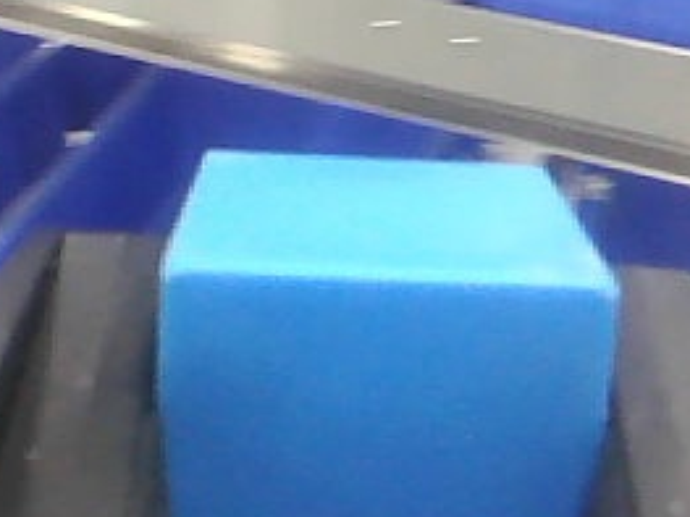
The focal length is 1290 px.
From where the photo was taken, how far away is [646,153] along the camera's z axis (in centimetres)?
82.5

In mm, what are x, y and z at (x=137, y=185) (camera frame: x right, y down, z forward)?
(-211, -75, 1330)

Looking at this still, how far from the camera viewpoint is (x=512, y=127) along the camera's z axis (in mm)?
823

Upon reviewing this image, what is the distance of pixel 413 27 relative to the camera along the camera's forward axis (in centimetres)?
83.2

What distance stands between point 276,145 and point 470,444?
1268 mm

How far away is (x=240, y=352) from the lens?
9.9 cm

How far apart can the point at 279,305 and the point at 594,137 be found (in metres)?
0.762

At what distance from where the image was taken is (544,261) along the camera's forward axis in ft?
0.326

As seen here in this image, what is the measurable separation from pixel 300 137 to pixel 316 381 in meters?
1.251

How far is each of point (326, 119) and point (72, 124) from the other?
27.6 centimetres

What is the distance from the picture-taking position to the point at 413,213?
0.106m

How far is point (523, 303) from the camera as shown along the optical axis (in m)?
0.097

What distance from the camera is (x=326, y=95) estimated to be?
35.10 inches

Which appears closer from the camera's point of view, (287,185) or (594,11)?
(287,185)

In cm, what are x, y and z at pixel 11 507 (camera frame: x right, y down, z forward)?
(-2.2, 1.6, 9.1)

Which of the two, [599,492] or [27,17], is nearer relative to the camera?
[599,492]
